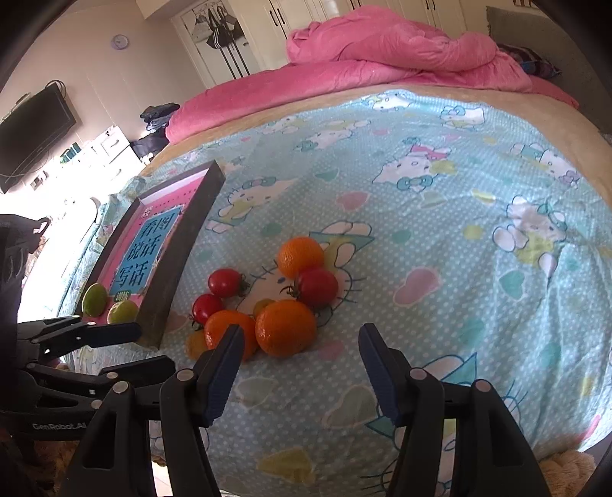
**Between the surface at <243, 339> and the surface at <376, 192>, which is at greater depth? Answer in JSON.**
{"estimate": "surface at <376, 192>"}

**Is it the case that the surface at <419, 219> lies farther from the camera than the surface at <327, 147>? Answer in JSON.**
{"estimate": false}

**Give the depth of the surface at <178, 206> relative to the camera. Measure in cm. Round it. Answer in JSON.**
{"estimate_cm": 35}

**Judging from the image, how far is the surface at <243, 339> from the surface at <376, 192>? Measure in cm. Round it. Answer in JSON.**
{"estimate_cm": 20}

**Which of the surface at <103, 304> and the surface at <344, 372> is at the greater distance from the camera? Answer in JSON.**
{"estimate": "surface at <103, 304>"}

